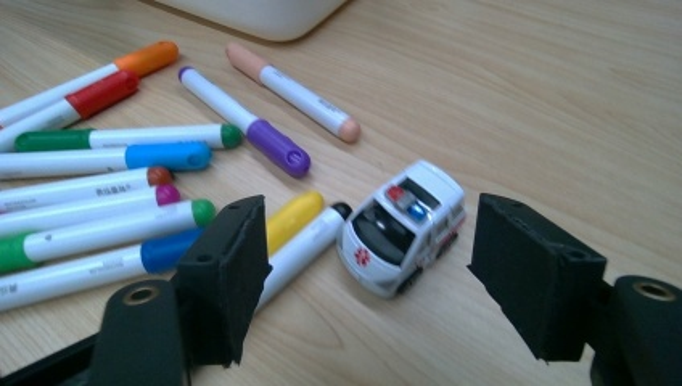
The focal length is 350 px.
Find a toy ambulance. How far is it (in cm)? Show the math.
Location: (406, 225)
Edges: (353, 276), (451, 178)
Span in the image = sqrt((451 - 353)^2 + (276 - 178)^2) = 139 px
Real span: about 6.4 cm
Distance from the camera = focal length * real span / span in the image = 350 * 6.4 / 139 = 16.1 cm
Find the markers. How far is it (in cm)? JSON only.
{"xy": [103, 193], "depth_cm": 18.8}
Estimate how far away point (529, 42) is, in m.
0.296
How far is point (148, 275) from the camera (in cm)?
17.6
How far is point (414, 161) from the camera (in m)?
0.219
